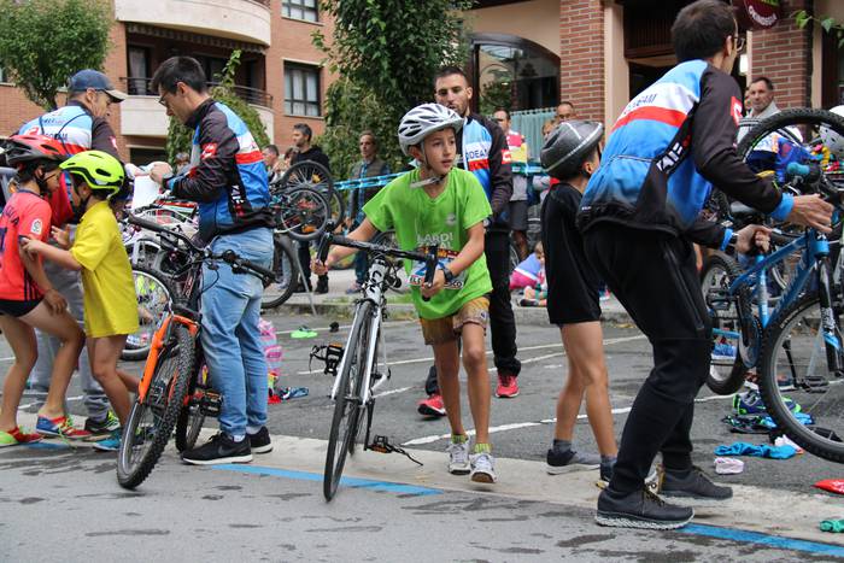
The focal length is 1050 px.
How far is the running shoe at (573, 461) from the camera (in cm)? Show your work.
Opposite edges: (545, 461), (600, 460)
True size parallel to the image plane ≈ 27.5 cm
Size in the image = √((600 - 545)² + (461 - 460)²) = 55 px
Distance from the camera = focal length × true size / size in the image = 1050 × 27.5 / 55 = 525.0 cm
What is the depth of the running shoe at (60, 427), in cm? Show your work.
Opposite edges: (35, 429), (91, 434)
True size parallel to the image plane ≈ 33.7 cm
Size in the image = √((91 - 35)² + (434 - 429)²) = 56 px
Distance from the camera = focal length × true size / size in the image = 1050 × 33.7 / 56 = 631.9 cm
